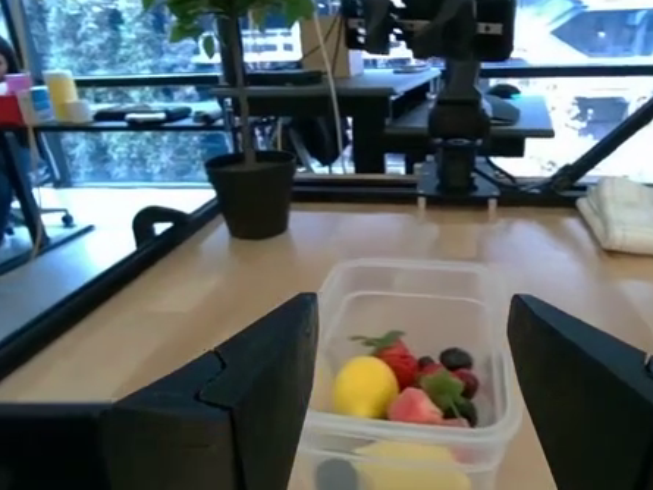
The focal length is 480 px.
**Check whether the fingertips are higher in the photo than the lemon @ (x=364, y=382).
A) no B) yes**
B

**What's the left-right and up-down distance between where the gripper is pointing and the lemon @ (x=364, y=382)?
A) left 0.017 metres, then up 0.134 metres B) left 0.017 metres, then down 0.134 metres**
B

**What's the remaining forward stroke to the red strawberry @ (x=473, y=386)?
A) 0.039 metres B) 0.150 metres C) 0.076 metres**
B

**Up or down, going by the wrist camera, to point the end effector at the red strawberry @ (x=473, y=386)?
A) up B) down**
B

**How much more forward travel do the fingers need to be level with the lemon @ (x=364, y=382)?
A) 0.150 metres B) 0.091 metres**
A

